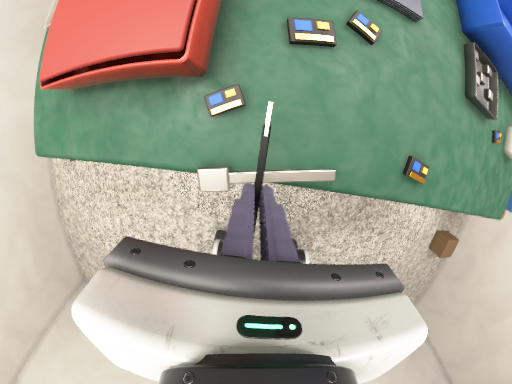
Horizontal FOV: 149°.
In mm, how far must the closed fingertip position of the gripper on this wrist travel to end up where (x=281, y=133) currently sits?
100

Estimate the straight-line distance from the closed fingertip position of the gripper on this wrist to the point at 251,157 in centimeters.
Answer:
7.8

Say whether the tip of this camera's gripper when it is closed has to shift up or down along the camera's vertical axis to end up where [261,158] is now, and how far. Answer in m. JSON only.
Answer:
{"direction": "up", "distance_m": 0.036}

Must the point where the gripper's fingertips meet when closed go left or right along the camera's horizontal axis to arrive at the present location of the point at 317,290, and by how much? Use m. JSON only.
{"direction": "right", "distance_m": 0.022}

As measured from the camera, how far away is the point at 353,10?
18.0cm

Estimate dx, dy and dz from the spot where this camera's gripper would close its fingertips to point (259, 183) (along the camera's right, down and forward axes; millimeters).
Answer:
(3, -12, -8)

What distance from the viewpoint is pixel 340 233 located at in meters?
1.151

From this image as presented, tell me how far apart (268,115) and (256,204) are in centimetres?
9.2

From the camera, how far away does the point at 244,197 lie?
0.543 ft

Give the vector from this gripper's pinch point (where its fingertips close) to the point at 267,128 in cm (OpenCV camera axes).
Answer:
(1.0, -6.4, -2.8)

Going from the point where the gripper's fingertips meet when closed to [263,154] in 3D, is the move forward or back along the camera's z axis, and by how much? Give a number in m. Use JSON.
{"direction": "back", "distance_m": 0.019}

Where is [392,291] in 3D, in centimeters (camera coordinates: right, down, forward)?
(5.9, 4.3, 6.3)

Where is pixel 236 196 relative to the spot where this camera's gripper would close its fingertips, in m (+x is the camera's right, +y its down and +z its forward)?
(-0.107, 0.021, 0.855)

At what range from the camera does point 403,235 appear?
46.21 inches

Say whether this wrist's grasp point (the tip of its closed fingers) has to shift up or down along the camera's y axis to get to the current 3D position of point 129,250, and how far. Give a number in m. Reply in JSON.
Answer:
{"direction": "down", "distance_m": 0.021}

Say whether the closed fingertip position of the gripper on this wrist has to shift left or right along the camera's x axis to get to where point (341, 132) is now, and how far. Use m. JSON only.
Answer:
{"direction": "right", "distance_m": 0.120}

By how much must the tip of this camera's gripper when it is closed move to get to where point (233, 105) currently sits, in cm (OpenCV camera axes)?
(-2.9, -11.1, 1.8)

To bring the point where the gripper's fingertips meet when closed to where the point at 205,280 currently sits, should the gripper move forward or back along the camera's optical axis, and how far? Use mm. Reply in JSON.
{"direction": "back", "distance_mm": 146}
